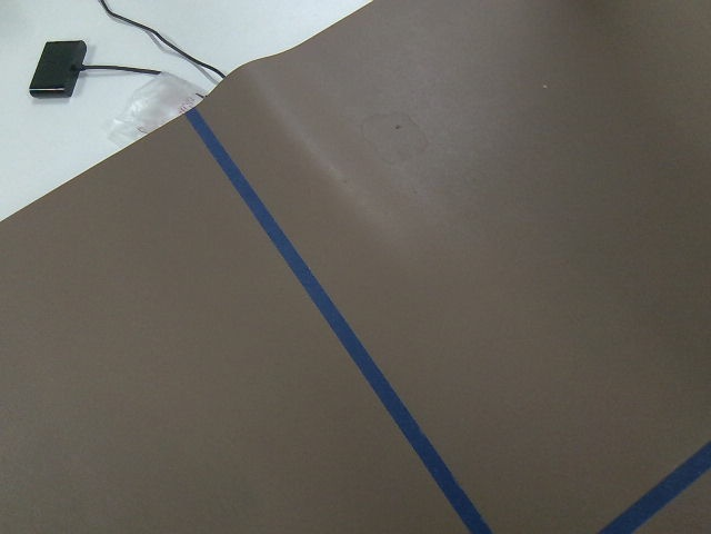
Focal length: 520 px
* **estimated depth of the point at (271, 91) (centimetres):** 41
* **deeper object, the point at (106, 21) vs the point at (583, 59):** point at (106, 21)
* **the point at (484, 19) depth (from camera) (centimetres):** 42
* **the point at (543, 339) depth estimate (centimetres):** 32
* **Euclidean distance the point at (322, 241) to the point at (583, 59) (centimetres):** 25
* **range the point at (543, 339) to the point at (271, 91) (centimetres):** 28
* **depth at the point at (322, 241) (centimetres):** 36
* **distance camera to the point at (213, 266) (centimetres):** 36
